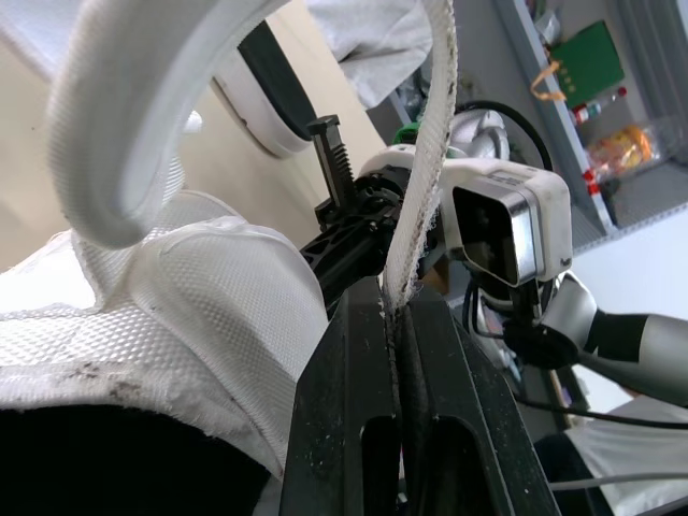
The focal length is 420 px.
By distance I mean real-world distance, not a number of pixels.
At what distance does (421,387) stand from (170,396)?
0.050 meters

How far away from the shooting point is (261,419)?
0.091 m

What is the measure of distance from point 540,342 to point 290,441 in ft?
1.075

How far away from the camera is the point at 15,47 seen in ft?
0.506

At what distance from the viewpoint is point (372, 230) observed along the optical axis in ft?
0.596

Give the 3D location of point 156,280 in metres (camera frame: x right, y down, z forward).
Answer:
(-0.040, 0.005, 0.090)

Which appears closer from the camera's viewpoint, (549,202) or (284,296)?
(284,296)

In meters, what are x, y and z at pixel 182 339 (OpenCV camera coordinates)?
(-0.035, 0.018, 0.090)

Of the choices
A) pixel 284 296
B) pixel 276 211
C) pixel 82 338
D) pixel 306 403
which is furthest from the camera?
pixel 276 211

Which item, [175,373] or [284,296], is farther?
[284,296]

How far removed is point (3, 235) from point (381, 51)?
3.209ft

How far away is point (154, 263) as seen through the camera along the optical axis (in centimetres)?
9.0

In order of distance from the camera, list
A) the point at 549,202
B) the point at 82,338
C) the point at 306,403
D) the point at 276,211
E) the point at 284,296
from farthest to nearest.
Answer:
the point at 276,211 → the point at 549,202 → the point at 284,296 → the point at 82,338 → the point at 306,403

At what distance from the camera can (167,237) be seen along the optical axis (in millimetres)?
97

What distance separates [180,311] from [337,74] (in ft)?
1.729

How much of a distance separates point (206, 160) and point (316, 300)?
0.136 metres

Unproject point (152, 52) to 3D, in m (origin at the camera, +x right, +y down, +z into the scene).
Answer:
(-0.034, -0.036, 0.073)

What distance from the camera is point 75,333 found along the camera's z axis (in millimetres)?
85

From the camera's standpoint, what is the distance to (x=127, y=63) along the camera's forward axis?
0.237 ft

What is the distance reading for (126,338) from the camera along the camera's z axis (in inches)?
3.41

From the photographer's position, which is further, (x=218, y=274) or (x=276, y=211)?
(x=276, y=211)

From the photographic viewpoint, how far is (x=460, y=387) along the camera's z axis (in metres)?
0.061

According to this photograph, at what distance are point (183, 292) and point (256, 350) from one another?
0.81 inches
